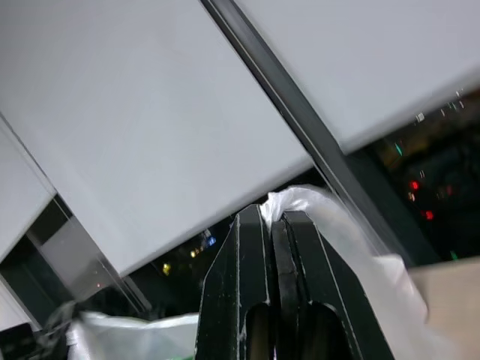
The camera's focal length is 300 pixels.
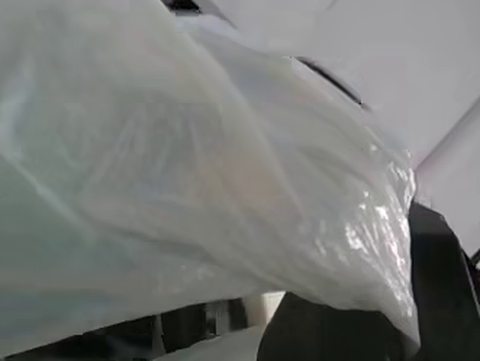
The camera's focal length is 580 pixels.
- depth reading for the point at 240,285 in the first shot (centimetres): 6.3
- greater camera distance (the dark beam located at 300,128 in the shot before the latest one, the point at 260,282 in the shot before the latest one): dark beam located at 300,128 in the shot before the latest one
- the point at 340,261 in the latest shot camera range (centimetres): 6.6
